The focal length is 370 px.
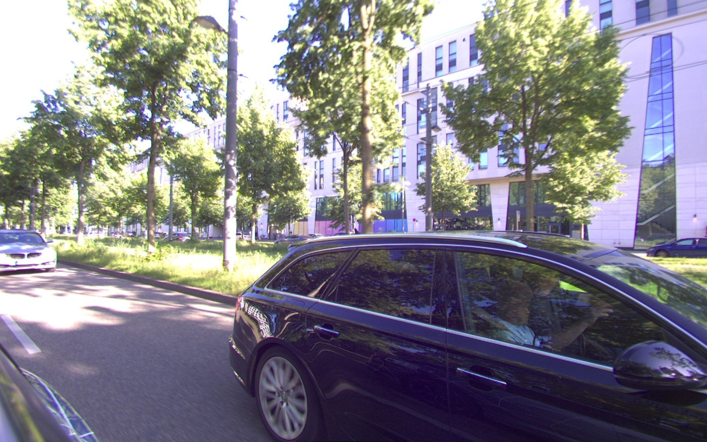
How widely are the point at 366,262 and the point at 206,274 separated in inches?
324

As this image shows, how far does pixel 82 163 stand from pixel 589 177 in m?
30.8

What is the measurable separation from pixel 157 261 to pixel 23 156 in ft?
70.5

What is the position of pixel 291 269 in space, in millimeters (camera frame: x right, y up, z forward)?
(-1485, -1280, 9642)

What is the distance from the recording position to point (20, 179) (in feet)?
88.5

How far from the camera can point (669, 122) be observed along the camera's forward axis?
33.8m

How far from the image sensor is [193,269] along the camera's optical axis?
35.5ft

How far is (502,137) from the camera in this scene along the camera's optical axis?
1719 cm

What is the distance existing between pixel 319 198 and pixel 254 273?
164 ft

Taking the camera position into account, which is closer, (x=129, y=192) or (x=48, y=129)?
(x=48, y=129)

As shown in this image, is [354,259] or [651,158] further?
[651,158]

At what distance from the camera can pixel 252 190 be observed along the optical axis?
28346 millimetres

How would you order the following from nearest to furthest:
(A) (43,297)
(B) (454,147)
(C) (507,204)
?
(A) (43,297) < (B) (454,147) < (C) (507,204)

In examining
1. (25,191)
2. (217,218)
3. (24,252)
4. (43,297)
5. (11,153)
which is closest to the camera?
(43,297)

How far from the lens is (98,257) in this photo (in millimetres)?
15686

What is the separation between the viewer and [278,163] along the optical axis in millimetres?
31286

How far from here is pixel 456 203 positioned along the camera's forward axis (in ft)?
98.7

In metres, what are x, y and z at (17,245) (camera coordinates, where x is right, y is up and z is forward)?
(-11.83, -0.91, 13.17)

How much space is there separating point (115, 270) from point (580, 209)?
2422 cm

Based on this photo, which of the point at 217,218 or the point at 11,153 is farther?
the point at 217,218

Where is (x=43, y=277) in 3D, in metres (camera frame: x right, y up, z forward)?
(-9.72, -1.80, 11.71)

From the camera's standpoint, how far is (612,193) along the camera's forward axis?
23.3 meters

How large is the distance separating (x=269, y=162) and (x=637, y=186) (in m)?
32.1
